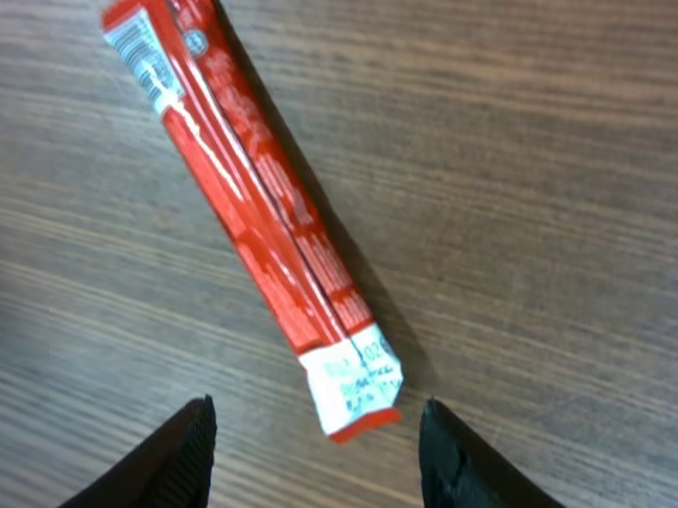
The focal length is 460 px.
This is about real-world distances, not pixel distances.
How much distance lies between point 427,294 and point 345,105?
59 mm

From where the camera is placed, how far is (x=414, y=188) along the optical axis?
130mm

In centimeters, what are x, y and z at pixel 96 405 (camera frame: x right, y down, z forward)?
(-9.2, 5.8, 16.9)

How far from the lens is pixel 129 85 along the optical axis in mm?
148

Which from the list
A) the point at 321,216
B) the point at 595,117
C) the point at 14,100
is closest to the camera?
the point at 595,117

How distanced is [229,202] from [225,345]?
0.168 ft

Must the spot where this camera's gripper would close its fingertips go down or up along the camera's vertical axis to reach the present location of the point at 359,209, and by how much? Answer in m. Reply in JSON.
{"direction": "up", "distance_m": 0.048}

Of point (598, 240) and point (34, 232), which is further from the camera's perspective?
point (34, 232)

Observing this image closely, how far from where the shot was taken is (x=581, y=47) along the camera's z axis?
0.116m

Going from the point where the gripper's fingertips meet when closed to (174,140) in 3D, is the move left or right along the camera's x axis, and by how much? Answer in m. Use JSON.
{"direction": "left", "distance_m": 0.044}

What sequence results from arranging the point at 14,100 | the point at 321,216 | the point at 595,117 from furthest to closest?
the point at 14,100
the point at 321,216
the point at 595,117

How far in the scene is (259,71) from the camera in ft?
0.448

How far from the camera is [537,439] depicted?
0.431 ft

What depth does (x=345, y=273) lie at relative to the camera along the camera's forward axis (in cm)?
12.9

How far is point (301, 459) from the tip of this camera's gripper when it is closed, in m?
0.066

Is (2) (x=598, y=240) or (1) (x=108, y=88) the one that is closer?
(2) (x=598, y=240)

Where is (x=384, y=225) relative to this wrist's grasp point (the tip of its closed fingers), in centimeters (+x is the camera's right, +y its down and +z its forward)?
(1.8, -4.3, 3.9)

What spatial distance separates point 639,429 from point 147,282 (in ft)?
0.505

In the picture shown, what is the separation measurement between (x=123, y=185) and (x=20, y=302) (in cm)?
6.9

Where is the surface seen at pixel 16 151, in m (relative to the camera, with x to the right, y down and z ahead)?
(-0.120, -0.038, 0.163)

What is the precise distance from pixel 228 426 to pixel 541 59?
14.6cm

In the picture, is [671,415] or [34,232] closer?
[671,415]

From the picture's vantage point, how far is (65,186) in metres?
0.159

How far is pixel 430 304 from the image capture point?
13.4 centimetres

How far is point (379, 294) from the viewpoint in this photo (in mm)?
137

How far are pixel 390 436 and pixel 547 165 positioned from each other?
91 mm

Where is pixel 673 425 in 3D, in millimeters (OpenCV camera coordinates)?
(87, 45, 123)
